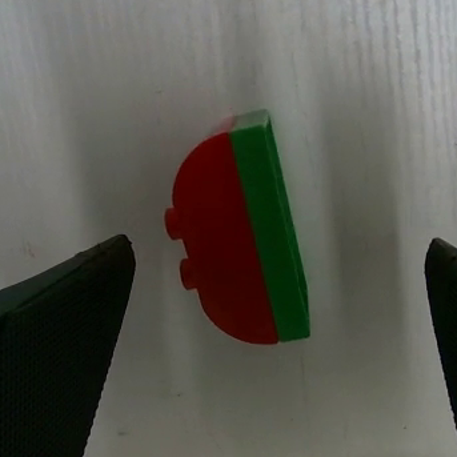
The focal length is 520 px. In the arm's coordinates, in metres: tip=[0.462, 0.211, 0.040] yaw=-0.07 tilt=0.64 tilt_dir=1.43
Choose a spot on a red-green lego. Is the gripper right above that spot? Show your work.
Red-green lego: at (240, 231)
Where the gripper would land: (276, 249)
Gap right in the picture ≈ -0.010 m
Gap up in the picture ≈ 0.007 m
Picture right, in the arm's axes = (cos(yaw), sin(yaw)) = (cos(-0.07), sin(-0.07)) = (0.998, -0.070)
Picture up, in the arm's axes = (-sin(yaw), cos(yaw)) = (0.070, 0.998)
Move = gap right × picture right + gap up × picture up = -0.010 × (0.998, -0.070) + 0.007 × (0.070, 0.998) = (-0.009, 0.008) m
Target = tip + move = (0.462, 0.211) + (-0.009, 0.008) = (0.453, 0.219) m
Distance to move = √((-0.009)² + 0.008²) = 0.012 m
Lined up (within 0.02 m)? 0.012 < 0.02, so yes
